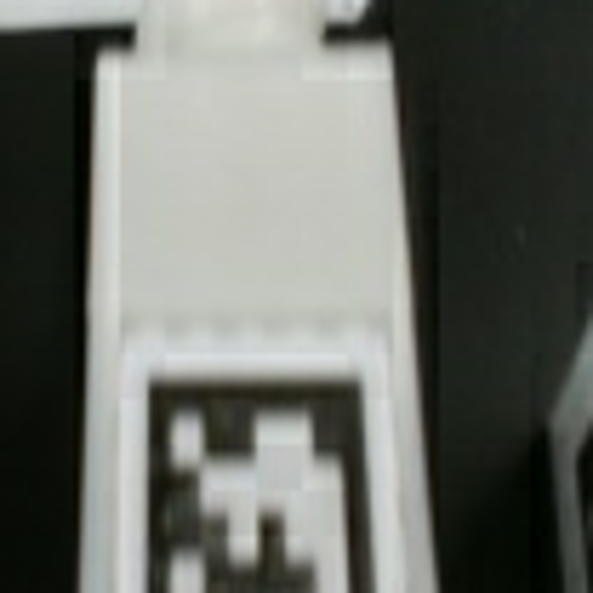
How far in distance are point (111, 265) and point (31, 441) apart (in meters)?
0.032

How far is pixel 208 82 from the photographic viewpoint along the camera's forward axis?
0.091m

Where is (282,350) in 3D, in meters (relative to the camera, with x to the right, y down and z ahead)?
(-0.001, 0.003, 0.083)

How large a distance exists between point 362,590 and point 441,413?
0.042m

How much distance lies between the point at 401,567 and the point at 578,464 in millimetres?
37

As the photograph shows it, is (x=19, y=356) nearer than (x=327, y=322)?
No

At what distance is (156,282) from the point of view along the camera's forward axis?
8.4 centimetres

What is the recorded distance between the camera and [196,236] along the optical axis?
86 millimetres

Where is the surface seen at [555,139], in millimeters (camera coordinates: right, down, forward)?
(35, -12, 131)

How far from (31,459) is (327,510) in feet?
0.152

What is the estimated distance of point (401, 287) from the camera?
0.282ft

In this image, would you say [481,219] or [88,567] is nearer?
[88,567]

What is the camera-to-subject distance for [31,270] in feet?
0.381

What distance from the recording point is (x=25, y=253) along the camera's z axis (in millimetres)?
117

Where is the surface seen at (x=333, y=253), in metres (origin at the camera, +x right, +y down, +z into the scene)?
(0.003, -0.002, 0.086)

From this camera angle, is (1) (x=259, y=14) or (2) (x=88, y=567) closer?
(2) (x=88, y=567)

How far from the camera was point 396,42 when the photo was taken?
134 millimetres

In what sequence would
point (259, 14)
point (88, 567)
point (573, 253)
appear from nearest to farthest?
point (88, 567), point (259, 14), point (573, 253)

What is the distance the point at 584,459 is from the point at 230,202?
0.044 metres

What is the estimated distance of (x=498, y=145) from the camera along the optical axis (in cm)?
13.0

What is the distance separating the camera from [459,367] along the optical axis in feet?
0.388

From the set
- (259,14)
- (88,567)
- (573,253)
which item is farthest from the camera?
(573,253)
